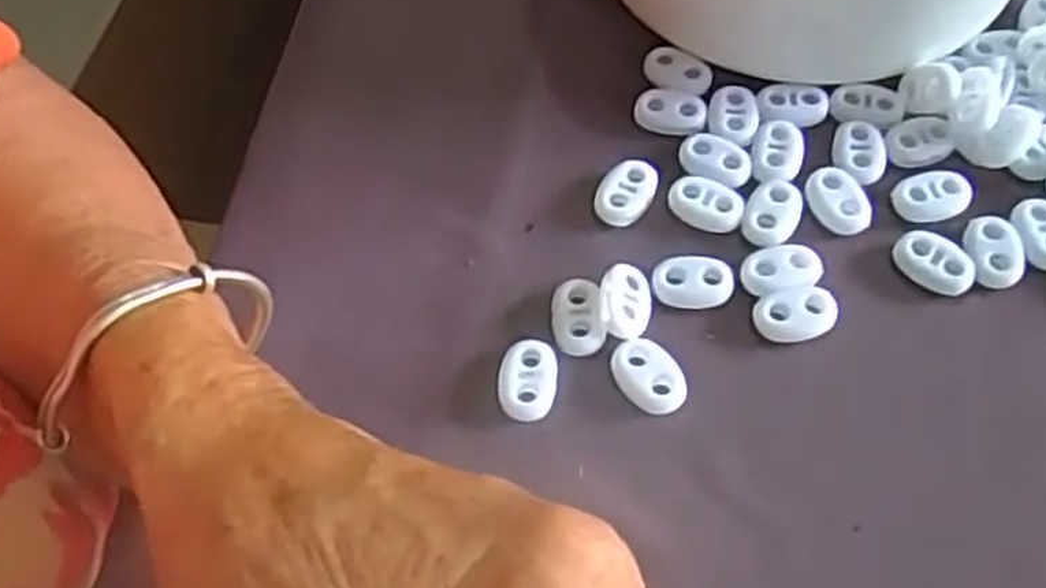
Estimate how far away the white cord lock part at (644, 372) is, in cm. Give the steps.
Edges: (649, 339), (649, 415)
Actual span ≈ 2.0 cm
Apparent span = 415 − 339 = 76 px
Focal length ≈ 990 px
Distance from the camera = focal length × actual span ÷ apparent span = 990 × 2.0 ÷ 76 = 26.1 cm
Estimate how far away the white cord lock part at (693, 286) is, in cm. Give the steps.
Edges: (650, 283), (734, 283)
Actual span ≈ 2.4 cm
Apparent span = 734 − 650 = 84 px
Distance from the camera = focal length × actual span ÷ apparent span = 990 × 2.4 ÷ 84 = 28.3 cm
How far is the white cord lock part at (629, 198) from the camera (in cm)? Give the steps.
Edges: (626, 160), (626, 227)
Actual span ≈ 2.0 cm
Apparent span = 227 − 160 = 67 px
Distance from the camera = focal length × actual span ÷ apparent span = 990 × 2.0 ÷ 67 = 29.6 cm
